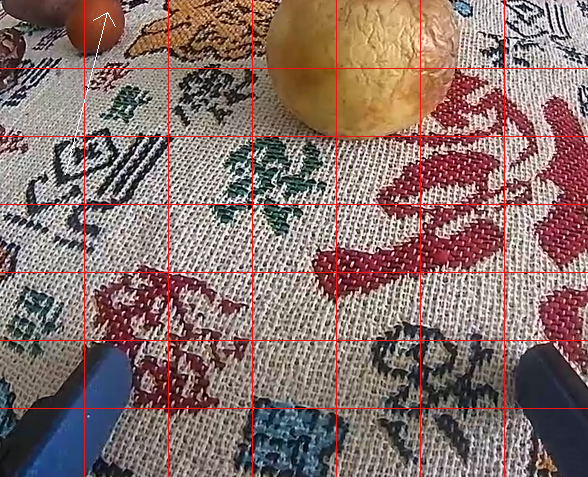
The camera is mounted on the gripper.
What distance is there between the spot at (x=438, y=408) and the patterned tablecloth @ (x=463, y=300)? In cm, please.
3.2 cm.
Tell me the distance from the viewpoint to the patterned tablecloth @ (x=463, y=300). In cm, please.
12.2 cm.
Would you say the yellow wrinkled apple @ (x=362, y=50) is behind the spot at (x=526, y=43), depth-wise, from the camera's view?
No.
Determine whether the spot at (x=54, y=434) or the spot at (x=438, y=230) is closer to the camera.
The spot at (x=54, y=434).
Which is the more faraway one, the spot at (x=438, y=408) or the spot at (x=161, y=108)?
The spot at (x=161, y=108).
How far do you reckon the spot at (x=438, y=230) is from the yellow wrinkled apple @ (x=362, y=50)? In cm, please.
5.9 cm.
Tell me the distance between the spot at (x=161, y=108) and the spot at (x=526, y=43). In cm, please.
17.6 cm.
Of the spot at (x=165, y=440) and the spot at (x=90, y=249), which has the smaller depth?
The spot at (x=165, y=440).
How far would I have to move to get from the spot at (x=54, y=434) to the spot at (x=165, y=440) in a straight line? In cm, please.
3.8 cm.
